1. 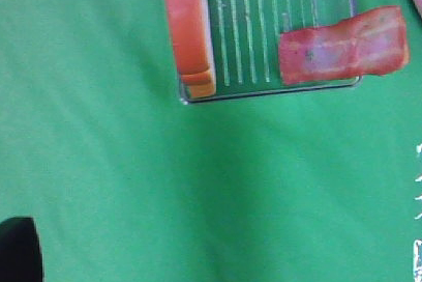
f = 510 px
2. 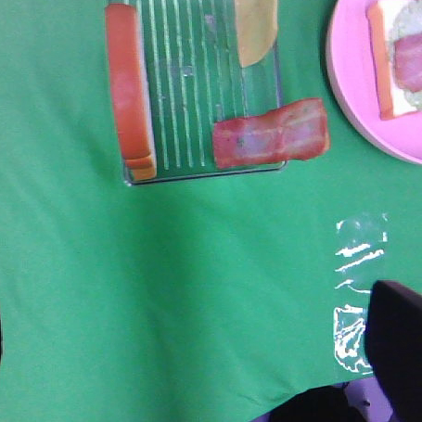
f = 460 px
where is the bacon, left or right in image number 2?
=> right
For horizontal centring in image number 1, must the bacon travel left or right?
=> left
